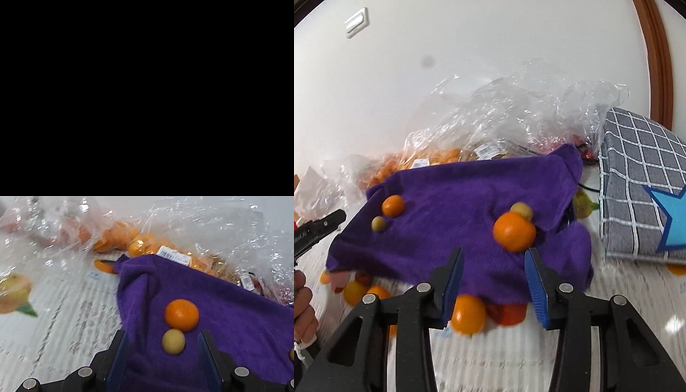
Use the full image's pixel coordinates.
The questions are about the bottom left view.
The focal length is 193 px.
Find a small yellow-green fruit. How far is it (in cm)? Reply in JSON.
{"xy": [173, 341], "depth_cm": 18.5}
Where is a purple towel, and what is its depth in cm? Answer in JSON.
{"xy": [244, 328], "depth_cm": 27.5}
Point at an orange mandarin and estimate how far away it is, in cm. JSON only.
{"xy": [181, 314], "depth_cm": 21.3}
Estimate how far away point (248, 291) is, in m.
0.318
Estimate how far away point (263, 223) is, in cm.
39.7
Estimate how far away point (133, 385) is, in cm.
11.7
